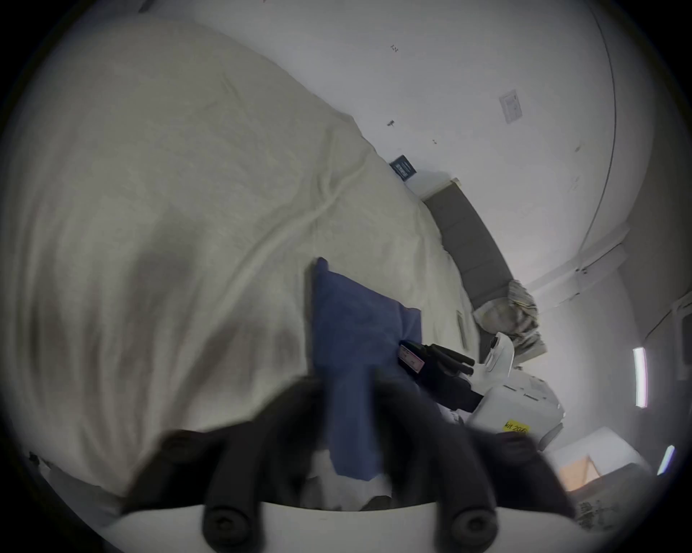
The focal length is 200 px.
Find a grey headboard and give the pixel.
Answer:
(470, 255)

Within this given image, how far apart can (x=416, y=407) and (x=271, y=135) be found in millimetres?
342

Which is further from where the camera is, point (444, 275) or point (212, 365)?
point (444, 275)

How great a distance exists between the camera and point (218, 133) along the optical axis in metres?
0.166

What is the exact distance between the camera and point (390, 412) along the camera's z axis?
0.217ft

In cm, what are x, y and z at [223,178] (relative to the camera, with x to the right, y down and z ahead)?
(-11.6, -9.5, 15.8)

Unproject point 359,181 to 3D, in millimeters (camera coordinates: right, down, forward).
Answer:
(29, -220, 440)

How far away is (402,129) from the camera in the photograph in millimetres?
942

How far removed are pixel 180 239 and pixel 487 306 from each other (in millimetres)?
1036

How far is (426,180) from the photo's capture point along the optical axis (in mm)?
1254

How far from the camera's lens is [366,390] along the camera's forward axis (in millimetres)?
82

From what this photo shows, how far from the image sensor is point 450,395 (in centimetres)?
17.3

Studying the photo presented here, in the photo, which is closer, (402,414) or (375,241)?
(402,414)

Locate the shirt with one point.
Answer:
(353,336)

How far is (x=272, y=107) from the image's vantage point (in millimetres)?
281

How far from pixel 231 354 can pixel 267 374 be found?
3.1 cm

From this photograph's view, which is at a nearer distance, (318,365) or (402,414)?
(402,414)

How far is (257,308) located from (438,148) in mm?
1383

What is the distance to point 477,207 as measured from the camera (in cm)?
144.2
